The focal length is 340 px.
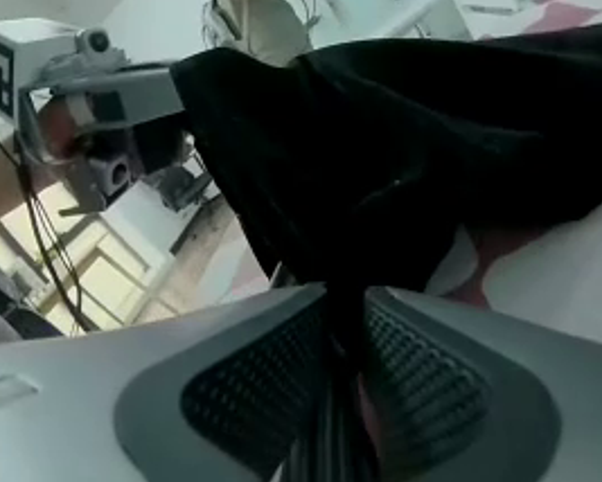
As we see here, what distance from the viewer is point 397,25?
863 mm

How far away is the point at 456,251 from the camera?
166 millimetres

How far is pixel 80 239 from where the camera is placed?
3059 mm

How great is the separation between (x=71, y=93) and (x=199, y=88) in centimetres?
11.6

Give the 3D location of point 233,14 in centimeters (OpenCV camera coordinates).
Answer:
(-30.7, -88.4, 117.2)

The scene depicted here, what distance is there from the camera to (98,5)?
2781 mm

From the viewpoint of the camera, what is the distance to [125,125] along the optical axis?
0.665 feet

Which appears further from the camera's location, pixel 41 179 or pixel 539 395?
pixel 41 179

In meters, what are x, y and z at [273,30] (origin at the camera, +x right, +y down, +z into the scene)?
(-0.136, -0.840, 1.214)

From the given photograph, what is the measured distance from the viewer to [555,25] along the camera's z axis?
8.61 inches

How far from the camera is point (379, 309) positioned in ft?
0.343

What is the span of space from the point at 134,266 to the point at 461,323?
3613 millimetres

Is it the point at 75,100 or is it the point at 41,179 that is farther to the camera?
the point at 41,179

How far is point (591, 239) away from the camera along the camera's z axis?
0.109 m

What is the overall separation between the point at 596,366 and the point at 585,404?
0.012m

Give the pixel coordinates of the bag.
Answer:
(472, 120)

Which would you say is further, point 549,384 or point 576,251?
point 576,251

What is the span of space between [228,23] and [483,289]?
1442 millimetres
